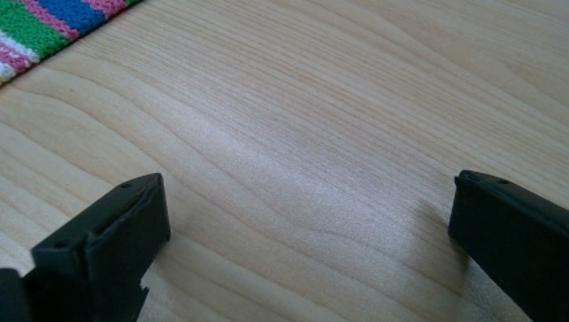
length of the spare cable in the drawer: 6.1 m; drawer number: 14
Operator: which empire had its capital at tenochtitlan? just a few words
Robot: the aztec empire
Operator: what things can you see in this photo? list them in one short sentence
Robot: there's a light wooden surface, two black gripper fingers and a bit of colourful striped fabric.
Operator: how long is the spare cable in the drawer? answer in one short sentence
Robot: the spare cable is 6.1 m long.
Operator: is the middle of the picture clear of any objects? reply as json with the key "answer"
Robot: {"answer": "yes"}
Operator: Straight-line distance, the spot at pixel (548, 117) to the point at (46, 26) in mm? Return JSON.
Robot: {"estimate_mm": 221}
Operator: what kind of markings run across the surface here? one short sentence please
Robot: it has pale, wavy wood grain lines running across it.
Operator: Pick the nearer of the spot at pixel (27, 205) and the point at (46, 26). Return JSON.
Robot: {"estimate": "spot at pixel (27, 205)"}
